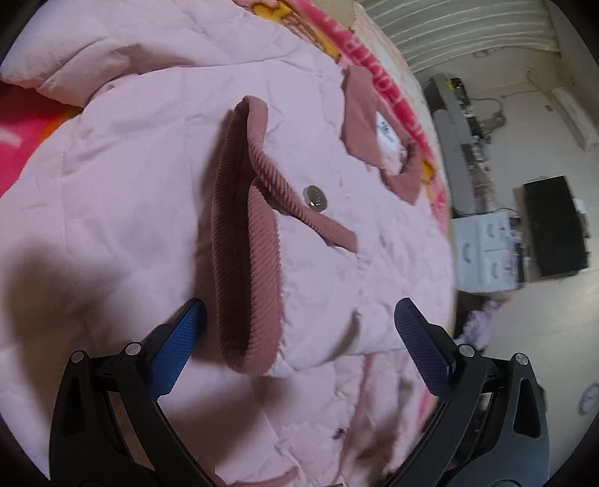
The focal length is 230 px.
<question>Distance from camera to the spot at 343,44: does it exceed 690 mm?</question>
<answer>No</answer>
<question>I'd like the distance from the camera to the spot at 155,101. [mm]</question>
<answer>Roughly 89 mm.</answer>
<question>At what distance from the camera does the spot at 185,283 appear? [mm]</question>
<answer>Approximately 99 mm.</answer>
